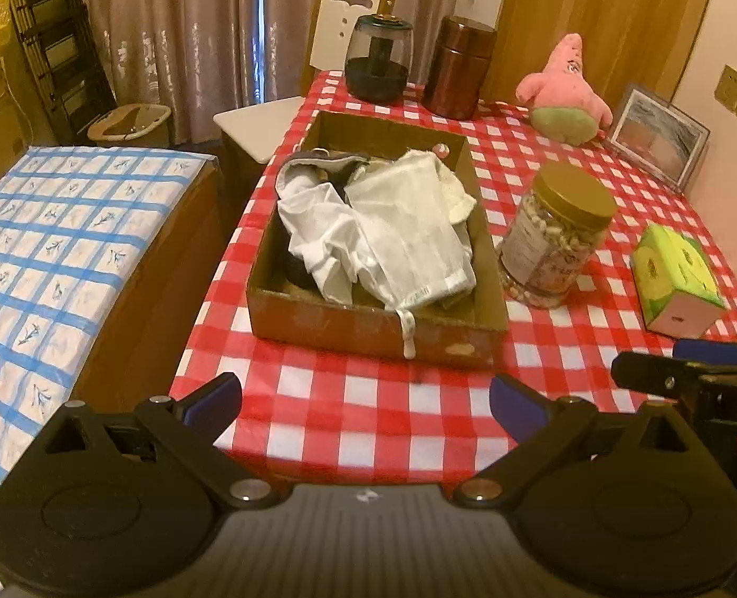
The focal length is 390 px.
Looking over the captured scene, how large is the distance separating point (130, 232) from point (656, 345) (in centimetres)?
96.6

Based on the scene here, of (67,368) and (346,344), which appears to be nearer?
(346,344)

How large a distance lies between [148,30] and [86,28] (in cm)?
41.4

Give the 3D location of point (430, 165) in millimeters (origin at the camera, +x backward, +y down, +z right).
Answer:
(-370, -132, 61)

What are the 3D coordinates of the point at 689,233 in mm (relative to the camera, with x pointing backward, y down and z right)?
(-548, -115, 601)

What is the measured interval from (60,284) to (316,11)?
1207 mm

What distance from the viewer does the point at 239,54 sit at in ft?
4.59

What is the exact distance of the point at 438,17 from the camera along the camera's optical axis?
1249 millimetres

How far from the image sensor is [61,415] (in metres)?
0.07

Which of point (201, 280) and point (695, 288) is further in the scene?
point (201, 280)

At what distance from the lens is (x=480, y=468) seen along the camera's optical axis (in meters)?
0.28

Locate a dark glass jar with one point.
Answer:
(380, 64)

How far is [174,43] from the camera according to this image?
1374mm

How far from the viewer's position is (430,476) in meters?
0.27

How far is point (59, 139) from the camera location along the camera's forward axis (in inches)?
52.40

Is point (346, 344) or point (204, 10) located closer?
point (346, 344)

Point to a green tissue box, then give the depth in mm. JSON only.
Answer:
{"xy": [678, 280], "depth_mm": 337}

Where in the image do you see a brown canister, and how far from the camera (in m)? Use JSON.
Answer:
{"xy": [461, 75], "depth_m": 0.605}

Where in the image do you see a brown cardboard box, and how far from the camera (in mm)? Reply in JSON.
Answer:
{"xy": [377, 335], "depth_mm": 311}

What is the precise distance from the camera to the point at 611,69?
2.122 ft

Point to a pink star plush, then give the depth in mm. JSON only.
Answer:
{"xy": [567, 90], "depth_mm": 600}

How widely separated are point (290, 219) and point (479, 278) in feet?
0.61
